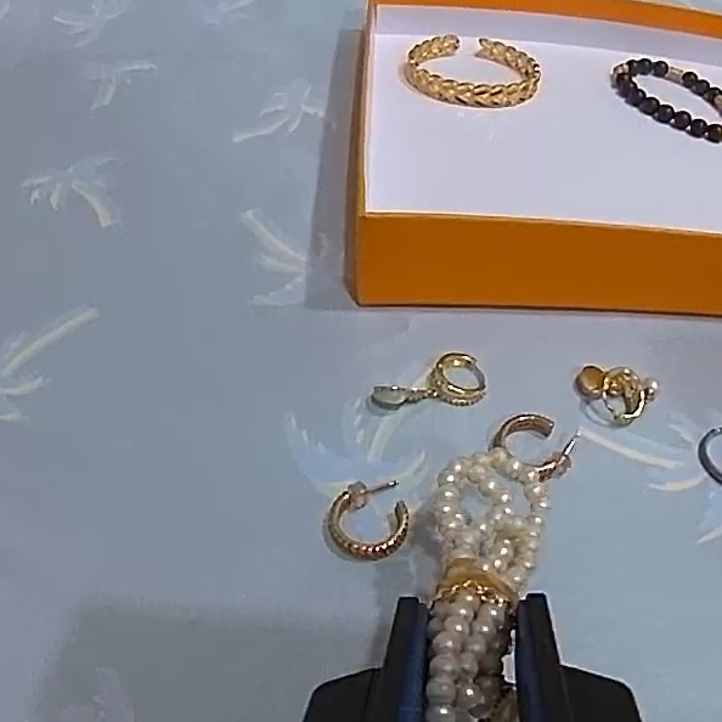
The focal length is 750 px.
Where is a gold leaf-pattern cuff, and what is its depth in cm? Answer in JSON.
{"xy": [473, 69], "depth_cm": 31.3}
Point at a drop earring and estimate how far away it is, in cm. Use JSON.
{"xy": [440, 379], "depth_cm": 19.2}
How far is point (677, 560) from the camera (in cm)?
17.0
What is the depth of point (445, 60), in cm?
31.5
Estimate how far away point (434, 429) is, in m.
0.186
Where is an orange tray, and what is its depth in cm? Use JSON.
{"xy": [653, 268], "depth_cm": 20.6}
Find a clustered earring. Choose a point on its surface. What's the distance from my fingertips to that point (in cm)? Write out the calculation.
Where the fingertips would meet: pixel (467, 618), depth ≈ 13.1 cm
Clustered earring: pixel (616, 391), depth ≈ 19.9 cm
Ahead = object depth - fingertip depth = 19.9 - 13.1 = 6.8 cm
Right of the fingertips ≈ 4.0 cm
Down from the fingertips ≈ -4.3 cm
Distance = √(ahead² + right² + down²) = √(6.8² + 4.0² + (-4.3)²) = 9.0 cm
